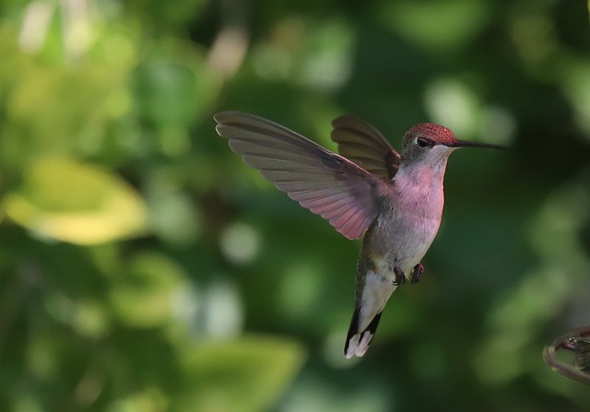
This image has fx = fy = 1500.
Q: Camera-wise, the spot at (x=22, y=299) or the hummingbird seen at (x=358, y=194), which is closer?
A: the hummingbird seen at (x=358, y=194)
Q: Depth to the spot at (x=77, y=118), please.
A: approx. 18.6 in
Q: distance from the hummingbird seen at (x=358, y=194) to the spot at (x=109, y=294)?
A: approx. 6.9 in
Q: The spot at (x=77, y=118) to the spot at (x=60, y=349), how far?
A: approx. 3.8 in
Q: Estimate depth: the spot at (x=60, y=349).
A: approx. 20.8 in
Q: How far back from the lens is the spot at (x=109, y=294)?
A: approx. 20.7 in
